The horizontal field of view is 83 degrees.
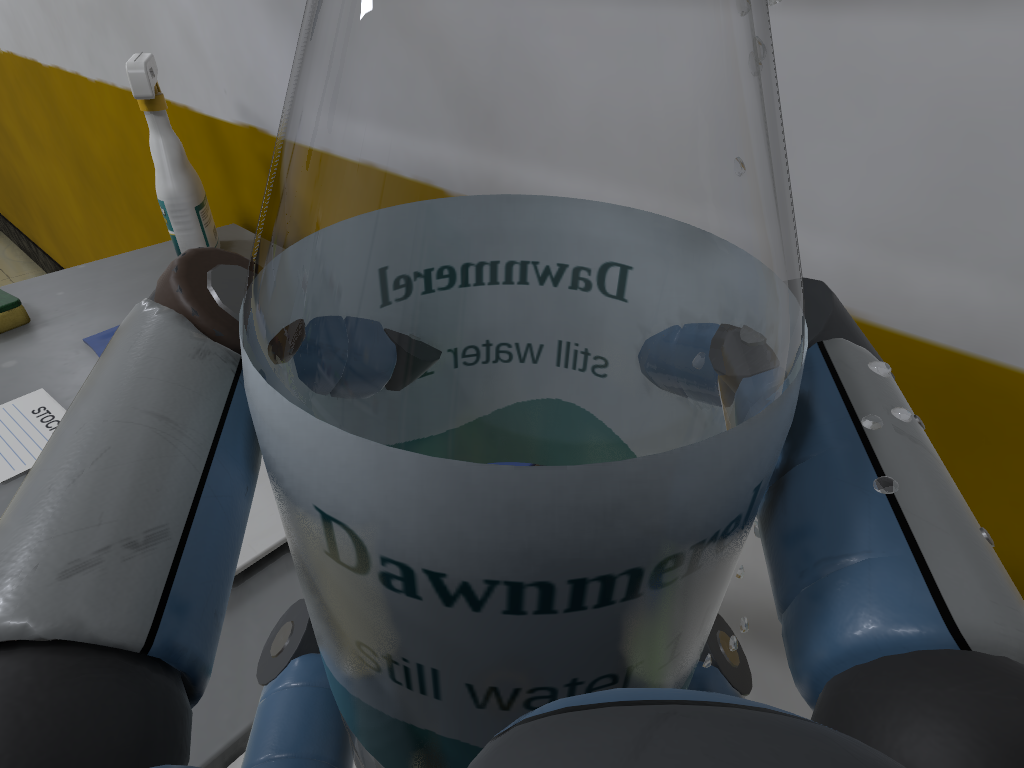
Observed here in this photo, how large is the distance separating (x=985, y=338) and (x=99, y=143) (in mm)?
1704

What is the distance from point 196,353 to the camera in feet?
0.249

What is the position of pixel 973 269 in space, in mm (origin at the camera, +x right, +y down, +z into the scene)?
(280, -69, 349)

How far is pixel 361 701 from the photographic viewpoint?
86 millimetres

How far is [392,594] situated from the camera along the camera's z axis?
0.063 m

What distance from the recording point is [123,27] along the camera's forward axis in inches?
39.28

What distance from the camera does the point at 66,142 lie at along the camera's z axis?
154.3cm

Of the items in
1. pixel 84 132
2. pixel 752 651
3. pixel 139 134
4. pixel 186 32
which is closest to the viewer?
pixel 752 651

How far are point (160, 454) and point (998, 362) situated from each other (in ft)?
1.493

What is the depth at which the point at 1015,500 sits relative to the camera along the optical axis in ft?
1.274

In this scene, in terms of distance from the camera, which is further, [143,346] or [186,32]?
[186,32]

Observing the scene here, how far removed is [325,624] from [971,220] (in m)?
0.415

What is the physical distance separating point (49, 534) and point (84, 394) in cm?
2.2

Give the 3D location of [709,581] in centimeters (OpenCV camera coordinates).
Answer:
(2.4, 2.4, 7.1)

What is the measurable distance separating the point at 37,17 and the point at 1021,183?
1.774 meters

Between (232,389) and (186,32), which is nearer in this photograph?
(232,389)

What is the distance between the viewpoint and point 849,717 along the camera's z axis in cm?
5.0

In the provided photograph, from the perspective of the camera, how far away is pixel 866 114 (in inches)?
13.82

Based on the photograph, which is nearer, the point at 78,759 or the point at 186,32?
the point at 78,759

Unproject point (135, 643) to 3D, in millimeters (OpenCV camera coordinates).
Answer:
(-33, 23, 51)

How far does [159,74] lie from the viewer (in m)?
0.983

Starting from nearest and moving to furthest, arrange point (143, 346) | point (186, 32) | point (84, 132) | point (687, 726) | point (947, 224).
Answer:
point (687, 726) → point (143, 346) → point (947, 224) → point (186, 32) → point (84, 132)

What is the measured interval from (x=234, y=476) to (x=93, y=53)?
149.1cm
